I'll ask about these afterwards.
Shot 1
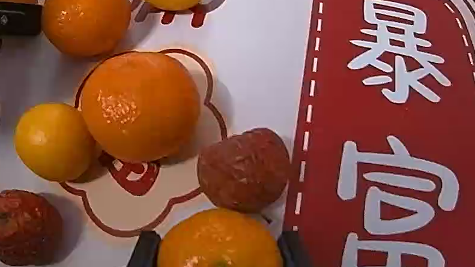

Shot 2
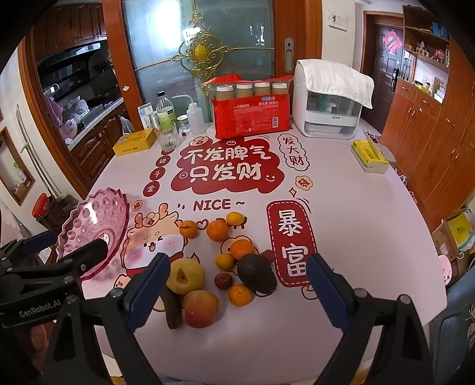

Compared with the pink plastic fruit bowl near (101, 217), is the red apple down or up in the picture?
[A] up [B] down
B
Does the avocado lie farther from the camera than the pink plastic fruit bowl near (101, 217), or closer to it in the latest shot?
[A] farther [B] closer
B
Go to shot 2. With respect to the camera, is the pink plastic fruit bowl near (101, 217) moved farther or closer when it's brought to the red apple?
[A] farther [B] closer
B
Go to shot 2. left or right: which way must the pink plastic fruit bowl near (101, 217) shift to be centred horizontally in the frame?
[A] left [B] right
B
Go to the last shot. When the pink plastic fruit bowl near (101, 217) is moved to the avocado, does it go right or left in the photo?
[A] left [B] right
B
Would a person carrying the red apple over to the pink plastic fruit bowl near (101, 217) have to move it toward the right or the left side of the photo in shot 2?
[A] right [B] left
B
